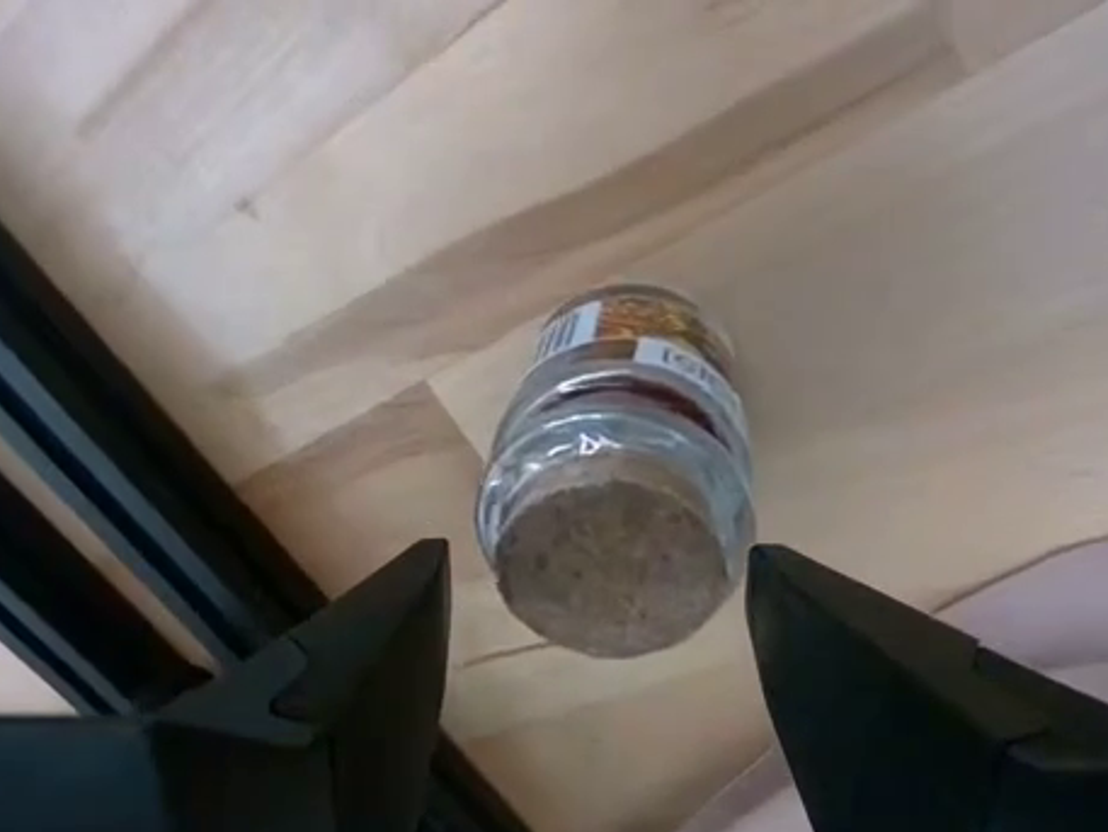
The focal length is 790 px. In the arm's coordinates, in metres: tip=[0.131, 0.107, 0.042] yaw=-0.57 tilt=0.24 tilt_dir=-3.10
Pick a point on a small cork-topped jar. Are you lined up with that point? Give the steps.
Small cork-topped jar: pixel (612, 486)
Where the gripper would land: (581, 581)
Error right in the picture ≈ 0.004 m
Error up in the picture ≈ 0.017 m
Picture right, in the arm's axes = (cos(yaw), sin(yaw)) = (cos(-0.57), sin(-0.57)) = (0.842, -0.540)
Picture up, in the arm's axes = (-sin(yaw), cos(yaw)) = (0.540, 0.842)
Move = error right × picture right + error up × picture up = 0.004 × (0.842, -0.540) + 0.017 × (0.540, 0.842) = (0.013, 0.012) m
Goal = tip + move = (0.131, 0.107) + (0.013, 0.012) = (0.144, 0.119) m
Distance to move = √(0.013² + 0.012²) = 0.018 m
Lined up (within 0.02 m)? 0.018 < 0.02, so yes
